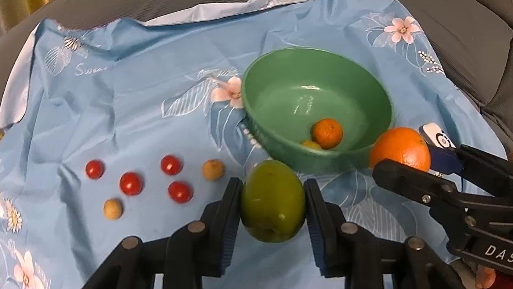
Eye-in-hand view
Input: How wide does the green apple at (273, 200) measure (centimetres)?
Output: 3.0 cm.
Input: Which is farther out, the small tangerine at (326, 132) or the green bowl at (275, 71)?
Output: The green bowl.
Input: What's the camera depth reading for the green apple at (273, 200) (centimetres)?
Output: 9.5 cm.
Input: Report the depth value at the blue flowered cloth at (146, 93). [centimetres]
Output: 34.8 cm.
